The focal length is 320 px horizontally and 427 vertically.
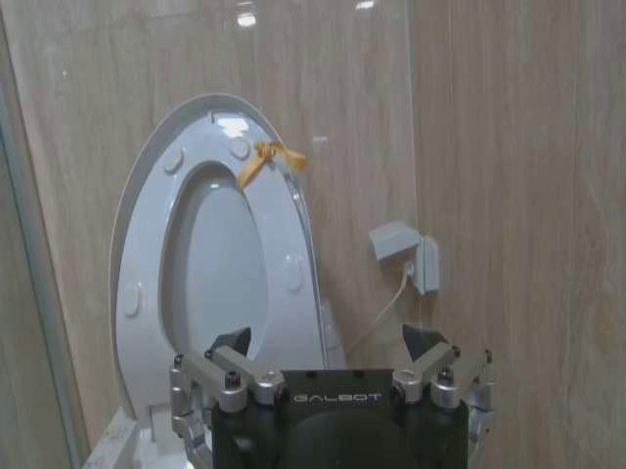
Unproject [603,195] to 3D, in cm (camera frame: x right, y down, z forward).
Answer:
(30.3, -3.2, 33.3)

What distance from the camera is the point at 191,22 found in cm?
85.2

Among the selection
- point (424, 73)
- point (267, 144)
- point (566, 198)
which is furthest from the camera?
point (424, 73)

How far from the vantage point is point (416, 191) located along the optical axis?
91.5 centimetres

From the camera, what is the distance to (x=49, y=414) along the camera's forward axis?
3.050 feet

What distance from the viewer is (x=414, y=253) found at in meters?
0.810

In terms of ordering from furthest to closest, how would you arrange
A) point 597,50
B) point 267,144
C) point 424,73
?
point 424,73
point 267,144
point 597,50

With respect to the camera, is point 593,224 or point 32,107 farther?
point 32,107

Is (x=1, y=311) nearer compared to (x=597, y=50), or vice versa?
(x=597, y=50)

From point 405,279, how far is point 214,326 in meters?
0.488

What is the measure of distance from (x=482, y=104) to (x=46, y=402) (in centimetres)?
125.9

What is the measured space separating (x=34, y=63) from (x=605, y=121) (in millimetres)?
1225

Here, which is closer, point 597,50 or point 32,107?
point 597,50

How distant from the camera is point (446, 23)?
651 millimetres

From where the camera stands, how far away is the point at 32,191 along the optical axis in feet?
2.915

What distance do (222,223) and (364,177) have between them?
0.441 m

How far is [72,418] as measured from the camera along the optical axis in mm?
977

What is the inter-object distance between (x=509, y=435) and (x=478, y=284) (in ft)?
0.654

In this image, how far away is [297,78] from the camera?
0.872m

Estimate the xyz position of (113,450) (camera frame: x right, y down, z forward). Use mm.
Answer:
(-393, 314, 613)

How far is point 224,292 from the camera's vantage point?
63.7 cm

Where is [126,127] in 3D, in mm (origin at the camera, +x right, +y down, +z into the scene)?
(-526, -227, 879)

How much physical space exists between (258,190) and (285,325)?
0.191 meters
